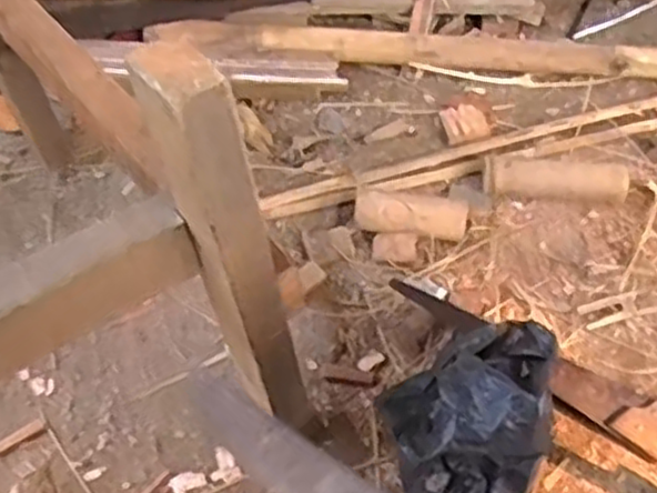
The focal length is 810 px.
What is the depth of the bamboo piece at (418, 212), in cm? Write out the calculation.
Endpoints: (354, 208), (467, 221)
True size ≈ 14.1 cm
Apparent size = √((467 - 354)² + (221 - 208)²) = 114 px
Depth = focal length × true size / apparent size = 810 × 14.1 / 114 = 100.2 cm
